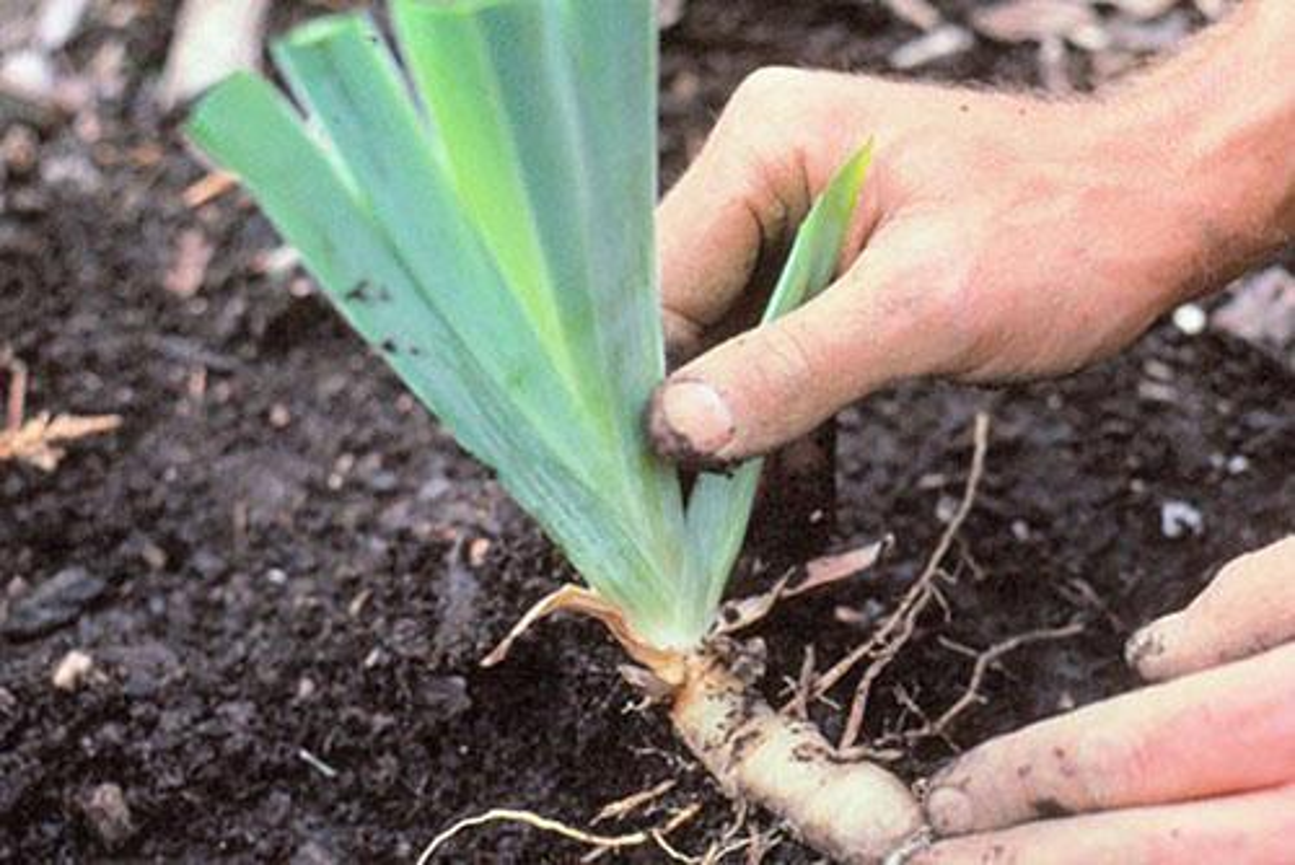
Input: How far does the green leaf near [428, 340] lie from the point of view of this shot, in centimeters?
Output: I'd say 57.9 centimeters.
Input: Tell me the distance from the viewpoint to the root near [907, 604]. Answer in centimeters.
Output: Roughly 66.5 centimeters.
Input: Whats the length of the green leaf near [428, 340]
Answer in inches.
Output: Roughly 5.3 inches.
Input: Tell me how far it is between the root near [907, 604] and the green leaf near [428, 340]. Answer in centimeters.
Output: Somewhere around 14.2 centimeters.
